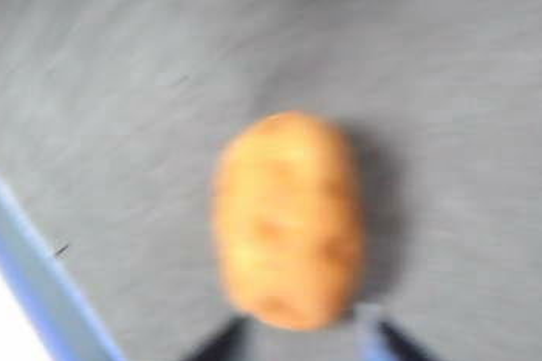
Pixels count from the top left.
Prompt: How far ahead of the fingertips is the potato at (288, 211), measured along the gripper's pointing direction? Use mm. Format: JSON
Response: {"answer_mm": 148}

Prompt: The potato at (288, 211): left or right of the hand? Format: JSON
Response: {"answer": "left"}

